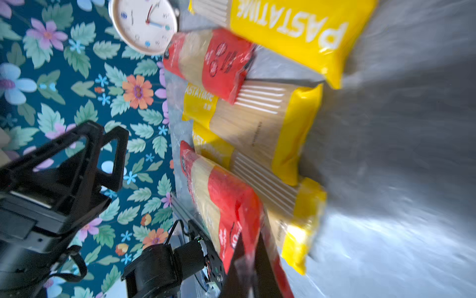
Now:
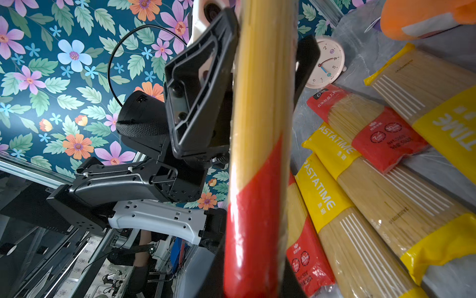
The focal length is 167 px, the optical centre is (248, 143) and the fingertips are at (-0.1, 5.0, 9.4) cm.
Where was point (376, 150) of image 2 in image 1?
[217, 83]
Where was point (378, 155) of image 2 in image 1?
[221, 86]
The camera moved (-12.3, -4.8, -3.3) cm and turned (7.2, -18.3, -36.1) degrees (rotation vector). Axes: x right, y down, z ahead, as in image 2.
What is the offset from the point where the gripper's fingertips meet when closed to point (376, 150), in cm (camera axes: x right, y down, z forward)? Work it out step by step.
In image 1: (217, 83)
Lens distortion: small
With the camera's turn undone = (217, 83) rotated by (-7.2, 18.3, 36.1) degrees = (302, 113)
Disparity in x = 302 − 376 = -74 px
Pixels from centre = 302 − 248 = 54 px
Depth = (focal length × move right − pixels from centre × move ahead) / disparity = (167 × (-12.3) − 54 × (-3.3)) / (-74) = (-2054.1 − (-178.2)) / (-74) = -1875.9 / (-74) = 25.4 cm
Right of the camera ≈ 19.3 cm
Down from the camera ≈ 0.9 cm
From the fingertips = (right, down, depth) − fingertips = (19.3, 0.9, 25.4) − (-0.1, 5.0, 9.4) = (19.4, -4.1, 16.0) cm
Between the fingers? no
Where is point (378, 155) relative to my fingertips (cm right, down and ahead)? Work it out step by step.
In image 1: (221, 86)
Lens distortion: small
With the camera's turn undone = (221, 86) rotated by (-7.2, 18.3, 36.1) degrees = (304, 118)
Disparity in x = 304 − 378 = -74 px
Pixels from centre = 304 − 248 = 56 px
Depth = (focal length × move right − pixels from centre × move ahead) / disparity = (167 × (-12.3) − 56 × (-3.3)) / (-74) = (-2054.1 − (-184.8)) / (-74) = -1869.3 / (-74) = 25.3 cm
Right of the camera ≈ 19.6 cm
Down from the camera ≈ 1.6 cm
From the fingertips = (right, down, depth) − fingertips = (19.6, 1.6, 25.3) − (-0.1, 5.0, 9.4) = (19.7, -3.4, 15.9) cm
Between the fingers? no
